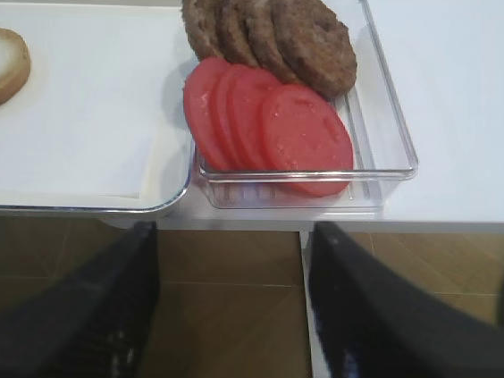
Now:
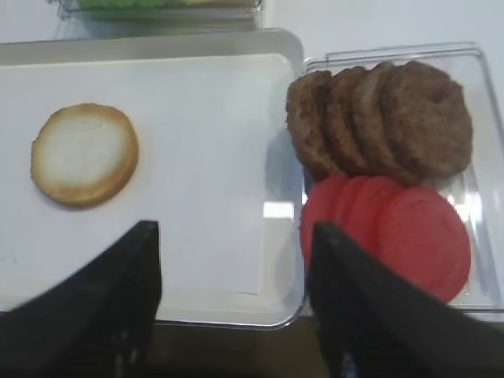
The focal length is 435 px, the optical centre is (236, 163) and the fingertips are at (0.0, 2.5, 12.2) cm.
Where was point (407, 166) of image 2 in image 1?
[295, 69]
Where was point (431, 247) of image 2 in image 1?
[315, 142]
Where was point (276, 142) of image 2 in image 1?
[176, 72]
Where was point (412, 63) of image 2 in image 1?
out of view
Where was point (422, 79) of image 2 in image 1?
[310, 4]
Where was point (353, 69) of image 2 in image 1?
out of view
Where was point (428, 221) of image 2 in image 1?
[313, 119]
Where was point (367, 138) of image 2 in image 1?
[258, 35]
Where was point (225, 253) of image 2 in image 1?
[109, 161]
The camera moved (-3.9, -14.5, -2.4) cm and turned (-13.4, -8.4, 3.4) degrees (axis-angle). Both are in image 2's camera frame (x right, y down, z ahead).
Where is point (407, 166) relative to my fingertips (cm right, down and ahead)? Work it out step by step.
Match in image 1: (295, 69)
Lens distortion: small
With the camera's turn undone = (295, 69) rotated by (13.4, 8.4, -3.4) degrees = (360, -57)
Parallax in y = -57 - 166 = -223 px
Pixels from centre = -57 - 163 = -220 px
Depth = (focal length · move down - pixels from centre · move ahead) / parallax = (435 · (-14.5) - (-220) · (-2.4)) / (-223) = (-6307.5 - 528) / (-223) = -6835.5 / (-223) = 30.7 cm
Right of the camera = (x - centre x) · depth / focal length = (407 - 236) · 30.7 / 435 = 12.1 cm
Down from the camera = (y - centre y) · depth / focal length = (166 - 163) · 30.7 / 435 = 0.2 cm
Offset = (right, down, depth) - fingertips = (12.1, 0.2, 30.7) - (0.0, 2.5, 12.2) = (12.1, -2.3, 18.5) cm
Between the fingers? no
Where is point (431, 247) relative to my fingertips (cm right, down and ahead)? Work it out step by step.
Match in image 1: (315, 142)
Lens distortion: small
With the camera's turn undone = (315, 142) rotated by (13.4, 8.4, -3.4) degrees = (384, 27)
Parallax in y = 27 - 247 = -220 px
Pixels from centre = 27 - 163 = -136 px
Depth = (focal length · move down - pixels from centre · move ahead) / parallax = (435 · (-14.5) - (-136) · (-2.4)) / (-220) = (-6307.5 - 326.4) / (-220) = -6633.9 / (-220) = 30.2 cm
Right of the camera = (x - centre x) · depth / focal length = (431 - 236) · 30.2 / 435 = 13.5 cm
Down from the camera = (y - centre y) · depth / focal length = (247 - 163) · 30.2 / 435 = 5.8 cm
Offset = (right, down, depth) - fingertips = (13.5, 5.8, 30.2) - (0.0, 2.5, 12.2) = (13.5, 3.3, 18.0) cm
Between the fingers? no
